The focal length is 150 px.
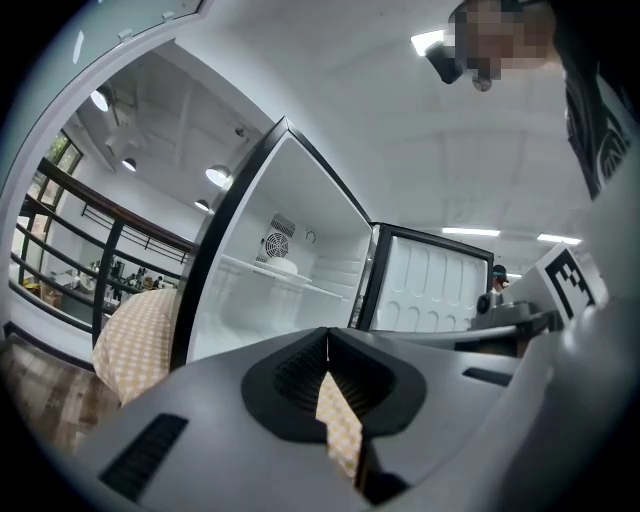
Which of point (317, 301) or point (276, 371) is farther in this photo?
point (317, 301)

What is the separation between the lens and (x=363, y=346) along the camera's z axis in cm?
7.8

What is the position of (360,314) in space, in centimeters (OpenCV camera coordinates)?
(10.7, 16.5, 39.8)

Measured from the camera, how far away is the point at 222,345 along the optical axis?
235mm

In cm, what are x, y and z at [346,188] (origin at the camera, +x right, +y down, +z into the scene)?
(6.2, -16.9, 36.0)

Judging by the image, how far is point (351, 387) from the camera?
0.262ft

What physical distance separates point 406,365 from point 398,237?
44.7 cm

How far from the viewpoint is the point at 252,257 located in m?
0.41

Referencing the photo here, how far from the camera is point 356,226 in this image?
47.4cm

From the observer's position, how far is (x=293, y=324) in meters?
0.52

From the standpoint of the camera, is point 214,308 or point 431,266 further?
point 431,266

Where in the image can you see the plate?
[280, 265]

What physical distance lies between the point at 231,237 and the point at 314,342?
1.214 feet

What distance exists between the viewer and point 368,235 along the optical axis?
1.562ft

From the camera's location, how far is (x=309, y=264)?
0.57 m

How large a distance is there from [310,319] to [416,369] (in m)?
0.48

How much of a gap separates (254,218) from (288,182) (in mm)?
142

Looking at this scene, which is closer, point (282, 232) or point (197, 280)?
point (197, 280)
